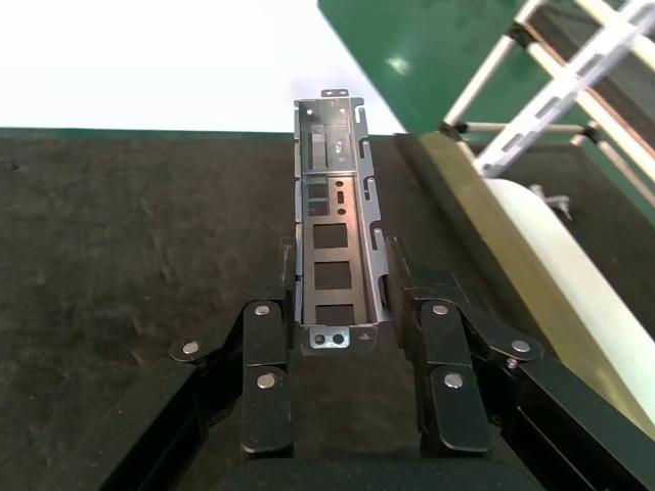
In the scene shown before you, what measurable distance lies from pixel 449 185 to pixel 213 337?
0.282 meters

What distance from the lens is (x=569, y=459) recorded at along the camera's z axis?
89 millimetres

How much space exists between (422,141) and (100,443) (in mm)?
348

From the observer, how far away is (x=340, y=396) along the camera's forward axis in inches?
8.57

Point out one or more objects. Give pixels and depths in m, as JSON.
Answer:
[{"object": "black container", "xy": [64, 266], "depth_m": 0.204}]

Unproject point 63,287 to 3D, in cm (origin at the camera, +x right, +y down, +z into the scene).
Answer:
(-12.0, 1.9, 19.8)

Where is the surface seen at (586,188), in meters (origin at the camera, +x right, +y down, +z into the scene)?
(0.783, -0.171, 1.361)

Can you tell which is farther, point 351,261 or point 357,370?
point 357,370

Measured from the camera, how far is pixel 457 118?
46.99 inches

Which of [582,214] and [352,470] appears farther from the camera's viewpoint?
[582,214]

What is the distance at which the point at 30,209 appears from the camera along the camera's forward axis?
0.214 meters

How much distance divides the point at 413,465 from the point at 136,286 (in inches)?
6.97

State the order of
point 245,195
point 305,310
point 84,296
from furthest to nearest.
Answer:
point 245,195 > point 84,296 > point 305,310

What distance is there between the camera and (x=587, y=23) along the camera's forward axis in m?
1.024

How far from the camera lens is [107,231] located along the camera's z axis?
22.4cm

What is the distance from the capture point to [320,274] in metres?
0.164

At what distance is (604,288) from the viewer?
0.424 m

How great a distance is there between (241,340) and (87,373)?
105 mm
